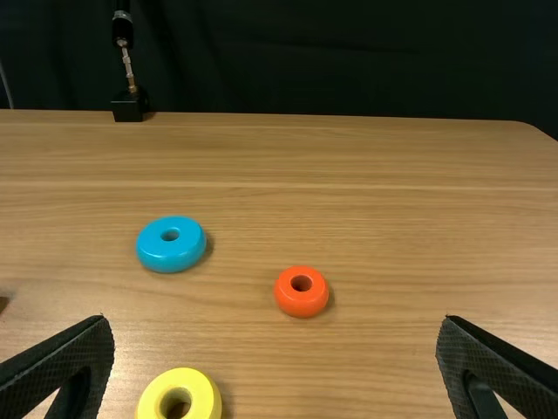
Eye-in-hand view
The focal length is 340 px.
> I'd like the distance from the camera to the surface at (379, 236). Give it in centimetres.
34.7 cm or so.
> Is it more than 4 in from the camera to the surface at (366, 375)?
Yes
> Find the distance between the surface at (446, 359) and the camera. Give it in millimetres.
Maybe 89 mm.
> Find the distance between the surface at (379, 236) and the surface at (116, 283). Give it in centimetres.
The distance is about 25.3 cm.
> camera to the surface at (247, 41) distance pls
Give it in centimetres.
It's about 63.8 cm away.
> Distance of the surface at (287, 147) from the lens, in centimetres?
50.2 cm, roughly.
